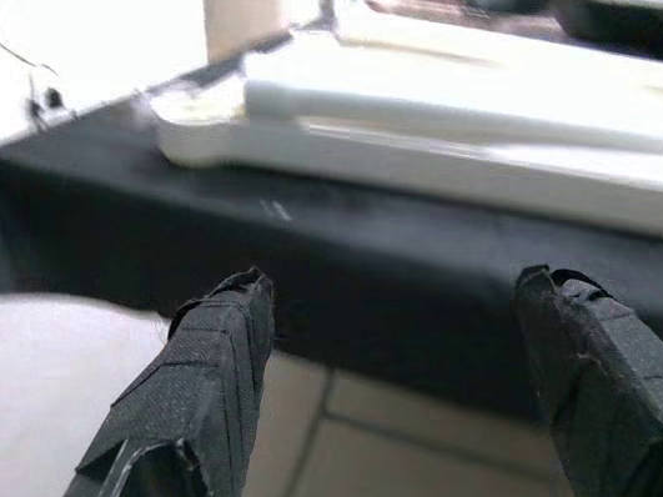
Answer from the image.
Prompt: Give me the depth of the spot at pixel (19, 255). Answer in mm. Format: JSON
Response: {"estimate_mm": 330}

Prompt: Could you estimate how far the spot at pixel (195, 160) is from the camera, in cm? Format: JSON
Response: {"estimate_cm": 33.0}

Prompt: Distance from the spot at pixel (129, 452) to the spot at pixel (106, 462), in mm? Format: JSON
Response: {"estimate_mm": 4}

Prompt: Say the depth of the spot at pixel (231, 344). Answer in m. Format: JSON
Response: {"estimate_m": 0.078}

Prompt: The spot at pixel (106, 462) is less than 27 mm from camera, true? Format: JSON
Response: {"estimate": false}

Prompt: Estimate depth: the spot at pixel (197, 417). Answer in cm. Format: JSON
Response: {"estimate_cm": 6.4}

